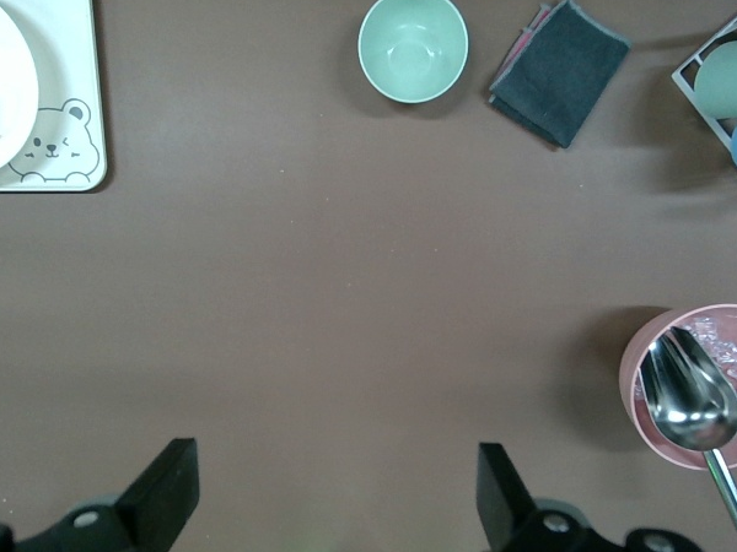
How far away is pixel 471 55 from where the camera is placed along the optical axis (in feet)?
1.878

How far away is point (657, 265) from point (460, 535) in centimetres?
45.3

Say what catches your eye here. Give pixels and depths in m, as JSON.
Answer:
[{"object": "metal scoop", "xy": [689, 395], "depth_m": 0.553}]

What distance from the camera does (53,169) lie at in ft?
1.955

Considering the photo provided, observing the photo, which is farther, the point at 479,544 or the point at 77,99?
the point at 479,544

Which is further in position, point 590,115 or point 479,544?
point 479,544

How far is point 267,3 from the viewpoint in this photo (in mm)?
569

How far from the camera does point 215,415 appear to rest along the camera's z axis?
64.2 cm

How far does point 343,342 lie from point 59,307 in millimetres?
376

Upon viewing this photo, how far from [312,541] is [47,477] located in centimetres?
38.1

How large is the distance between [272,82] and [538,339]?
0.468m

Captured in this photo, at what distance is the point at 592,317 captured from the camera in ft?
2.013

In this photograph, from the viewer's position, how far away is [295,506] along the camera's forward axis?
2.160ft

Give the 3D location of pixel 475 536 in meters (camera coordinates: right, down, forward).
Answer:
(0.151, 0.367, 0.659)

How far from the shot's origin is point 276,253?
2.002ft

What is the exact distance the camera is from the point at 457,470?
646 mm

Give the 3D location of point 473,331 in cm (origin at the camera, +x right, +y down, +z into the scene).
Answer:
(13.7, 7.3, 62.0)

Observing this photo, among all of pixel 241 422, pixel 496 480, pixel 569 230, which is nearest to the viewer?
pixel 496 480
